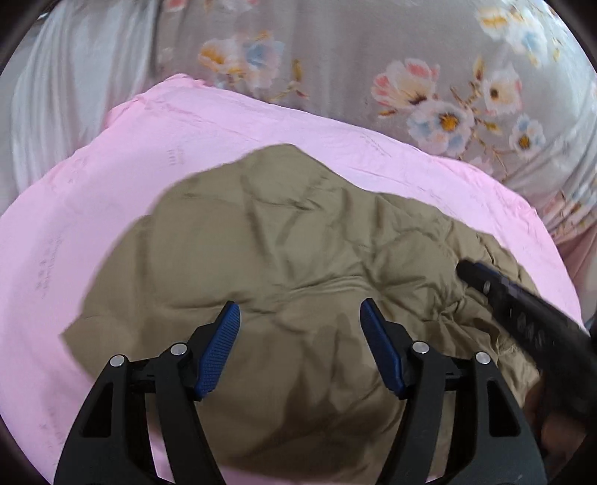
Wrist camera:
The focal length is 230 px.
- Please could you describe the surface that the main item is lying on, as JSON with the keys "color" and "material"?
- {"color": "pink", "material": "fabric"}
- what is distance between the pink sheet located at (111, 186) and the tan quilted puffer jacket located at (299, 261)
- Close to 0.318 m.
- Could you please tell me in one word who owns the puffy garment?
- Unknown
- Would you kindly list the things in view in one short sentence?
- There is a puffy olive-tan garment, a pink cover, floral and plain grey fabric, a black device at the right, and black gripper jaws with blue pads.
